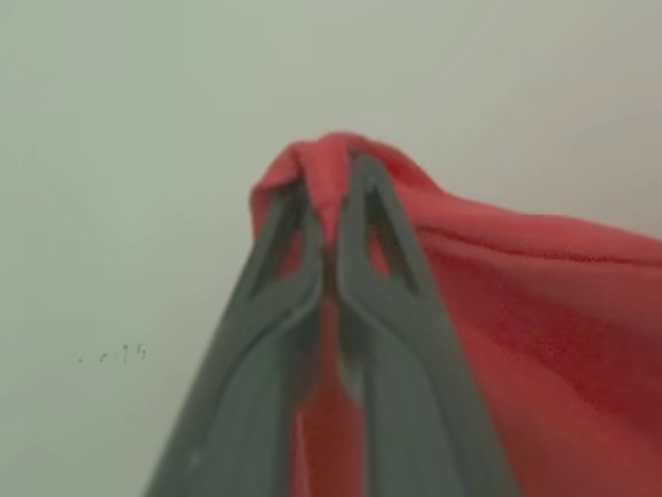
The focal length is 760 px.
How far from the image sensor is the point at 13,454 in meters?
0.25

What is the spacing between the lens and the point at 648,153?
312mm

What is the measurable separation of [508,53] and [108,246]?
158 millimetres

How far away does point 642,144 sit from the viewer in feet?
1.02

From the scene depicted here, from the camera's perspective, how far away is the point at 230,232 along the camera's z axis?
25.6cm

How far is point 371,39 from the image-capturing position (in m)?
0.25

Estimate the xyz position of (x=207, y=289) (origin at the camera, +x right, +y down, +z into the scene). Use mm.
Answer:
(-42, 13, 259)

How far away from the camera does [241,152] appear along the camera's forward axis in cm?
24.9

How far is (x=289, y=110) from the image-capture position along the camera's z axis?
250 mm

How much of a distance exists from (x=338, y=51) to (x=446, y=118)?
0.05m

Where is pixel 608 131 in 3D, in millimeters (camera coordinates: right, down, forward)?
(112, -47, 299)

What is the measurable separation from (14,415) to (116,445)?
0.117ft

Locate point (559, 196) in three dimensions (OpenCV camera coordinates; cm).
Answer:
(9.1, -2.1, 29.8)

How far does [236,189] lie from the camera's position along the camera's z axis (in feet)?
0.83

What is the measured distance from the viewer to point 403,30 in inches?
10.07
